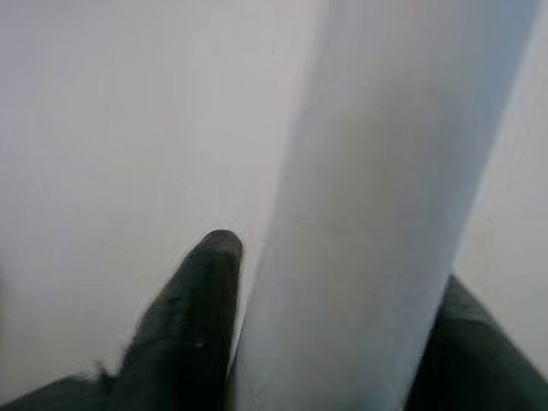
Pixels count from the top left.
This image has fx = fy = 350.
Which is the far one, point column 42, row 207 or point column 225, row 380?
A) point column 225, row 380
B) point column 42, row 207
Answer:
B
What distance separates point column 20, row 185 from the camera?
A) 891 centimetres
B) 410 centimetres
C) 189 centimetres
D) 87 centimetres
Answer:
D
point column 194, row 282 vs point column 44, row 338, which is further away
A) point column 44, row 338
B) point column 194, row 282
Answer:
A
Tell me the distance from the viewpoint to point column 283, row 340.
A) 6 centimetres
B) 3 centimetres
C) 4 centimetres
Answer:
A
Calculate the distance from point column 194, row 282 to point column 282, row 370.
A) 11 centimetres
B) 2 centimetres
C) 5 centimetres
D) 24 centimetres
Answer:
B
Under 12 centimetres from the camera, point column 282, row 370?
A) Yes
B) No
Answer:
A
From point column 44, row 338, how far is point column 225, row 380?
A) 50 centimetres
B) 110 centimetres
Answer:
B
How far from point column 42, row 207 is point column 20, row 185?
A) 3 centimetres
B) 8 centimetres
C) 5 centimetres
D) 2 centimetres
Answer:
B
